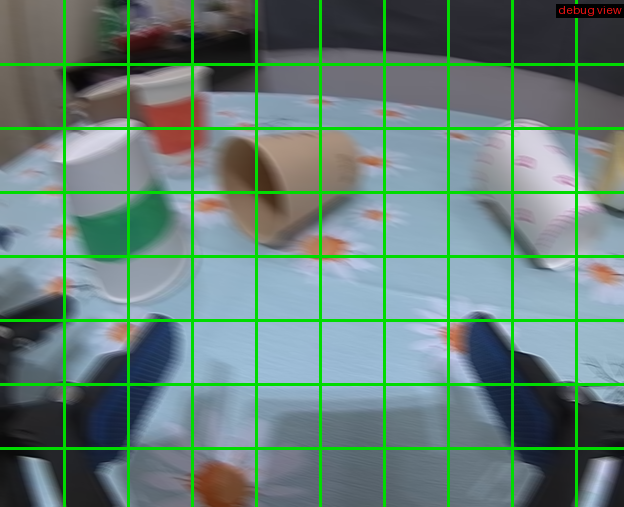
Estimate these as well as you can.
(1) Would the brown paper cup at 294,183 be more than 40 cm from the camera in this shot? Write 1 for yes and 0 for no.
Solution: 0
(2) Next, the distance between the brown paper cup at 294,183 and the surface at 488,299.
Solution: ~13.2 cm
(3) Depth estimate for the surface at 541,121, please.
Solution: ~81.7 cm
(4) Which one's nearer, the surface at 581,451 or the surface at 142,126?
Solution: The surface at 581,451
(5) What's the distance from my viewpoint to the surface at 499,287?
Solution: ~19.5 cm
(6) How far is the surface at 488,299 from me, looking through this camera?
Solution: ~18.9 cm
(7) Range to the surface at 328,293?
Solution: ~20.1 cm
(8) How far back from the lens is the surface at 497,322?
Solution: ~17.6 cm
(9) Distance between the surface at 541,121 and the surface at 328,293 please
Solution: ~96.7 cm
